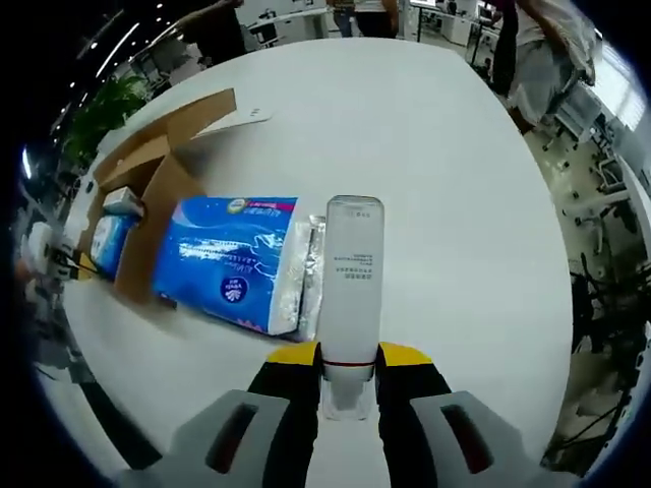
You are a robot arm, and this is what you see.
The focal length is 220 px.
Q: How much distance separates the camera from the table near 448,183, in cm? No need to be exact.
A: 22
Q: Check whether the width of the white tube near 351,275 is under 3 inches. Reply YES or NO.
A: YES
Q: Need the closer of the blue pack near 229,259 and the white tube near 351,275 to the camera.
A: white tube
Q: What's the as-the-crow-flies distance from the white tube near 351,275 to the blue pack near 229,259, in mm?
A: 84
